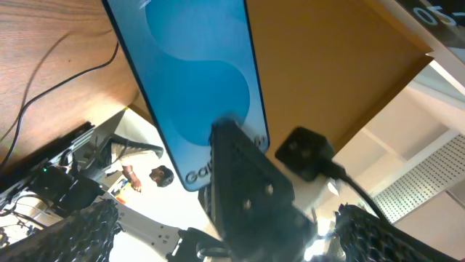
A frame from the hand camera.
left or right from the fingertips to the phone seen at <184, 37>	left
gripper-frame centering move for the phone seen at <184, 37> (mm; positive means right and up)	-27, 61
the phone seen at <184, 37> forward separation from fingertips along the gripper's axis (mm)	76
